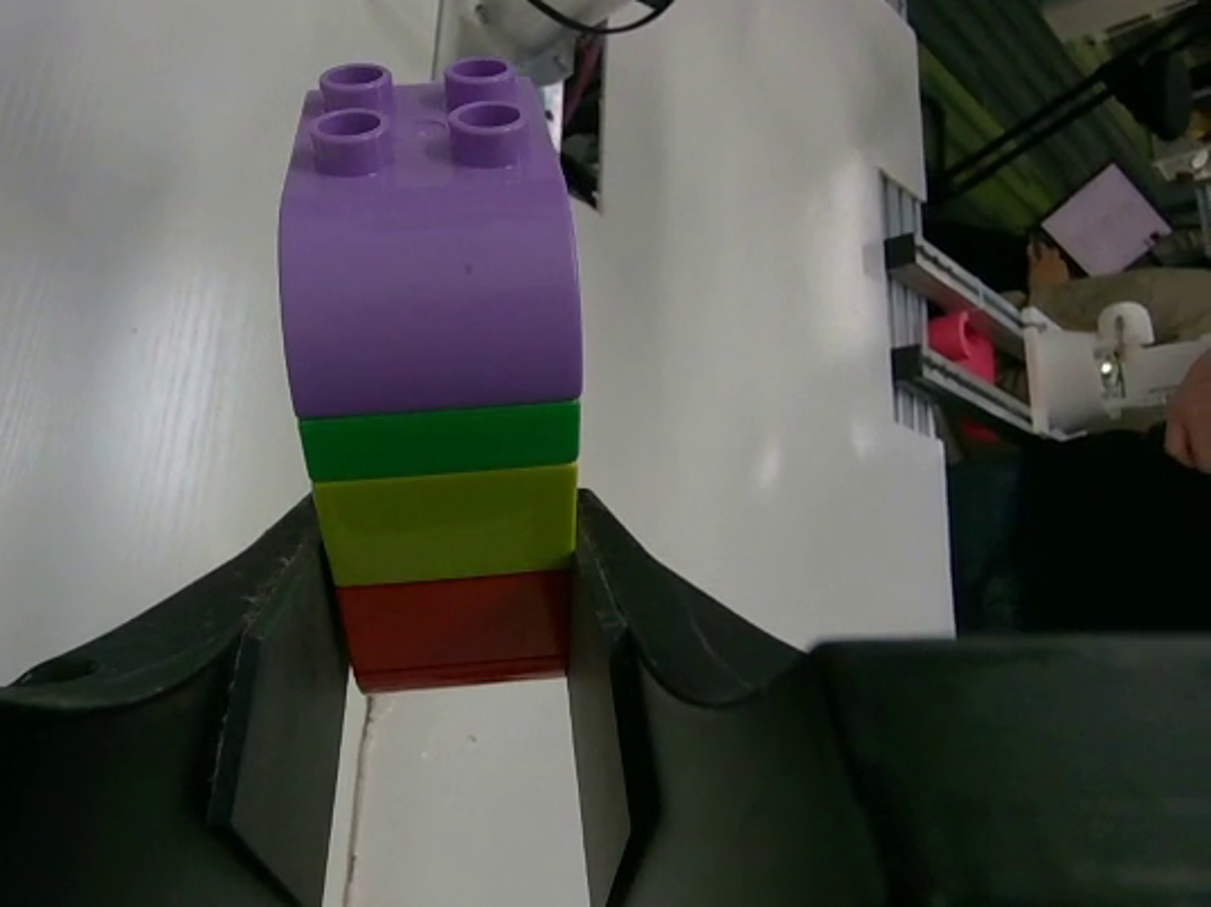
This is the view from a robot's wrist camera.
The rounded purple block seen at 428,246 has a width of 0.03 m.
